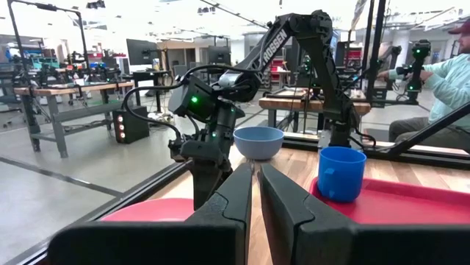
| the blue cup at 335,188 len | 114 millimeters |
| the blue cup at 335,188 physical width | 80 millimeters |
| farther from viewpoint the blue cup at 335,188 vs the pale blue bowl | The pale blue bowl |
